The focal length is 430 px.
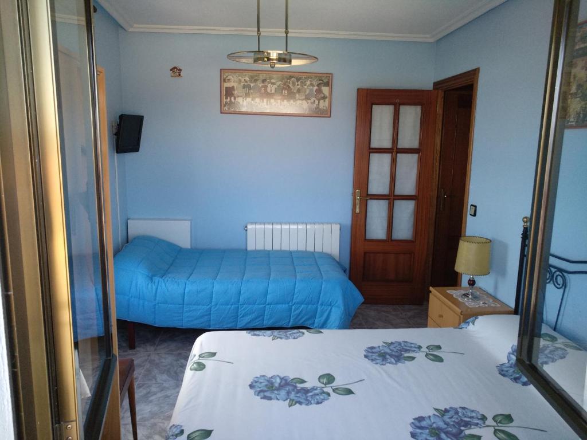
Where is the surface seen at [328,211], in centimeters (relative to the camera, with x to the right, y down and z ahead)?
(36, -9, 441)

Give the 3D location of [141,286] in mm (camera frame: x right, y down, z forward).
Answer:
(-1127, 495, 3221)

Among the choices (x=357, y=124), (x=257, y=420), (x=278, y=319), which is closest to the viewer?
(x=257, y=420)

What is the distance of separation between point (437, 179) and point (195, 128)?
2410mm

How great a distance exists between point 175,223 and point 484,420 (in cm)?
330

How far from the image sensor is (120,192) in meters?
4.04

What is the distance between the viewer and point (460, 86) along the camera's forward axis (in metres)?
3.80

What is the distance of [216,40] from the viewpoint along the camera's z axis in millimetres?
4078

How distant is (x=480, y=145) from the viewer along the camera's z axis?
332cm

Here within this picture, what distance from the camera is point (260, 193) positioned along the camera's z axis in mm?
4352

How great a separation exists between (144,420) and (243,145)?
262 centimetres

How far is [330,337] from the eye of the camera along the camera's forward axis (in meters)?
2.33

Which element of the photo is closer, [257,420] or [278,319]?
[257,420]

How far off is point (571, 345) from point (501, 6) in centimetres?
275

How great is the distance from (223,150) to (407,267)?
85.1 inches

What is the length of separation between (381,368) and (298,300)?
1.35m

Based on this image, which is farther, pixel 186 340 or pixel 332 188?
pixel 332 188

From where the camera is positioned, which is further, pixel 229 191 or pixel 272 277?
pixel 229 191

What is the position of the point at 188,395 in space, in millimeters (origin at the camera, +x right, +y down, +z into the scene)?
(-427, 715, 1775)

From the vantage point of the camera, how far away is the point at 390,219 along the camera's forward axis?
169 inches

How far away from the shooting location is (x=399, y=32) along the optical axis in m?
4.04

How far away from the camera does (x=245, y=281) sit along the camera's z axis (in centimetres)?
333

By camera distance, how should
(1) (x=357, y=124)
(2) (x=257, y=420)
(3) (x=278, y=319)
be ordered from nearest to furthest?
1. (2) (x=257, y=420)
2. (3) (x=278, y=319)
3. (1) (x=357, y=124)
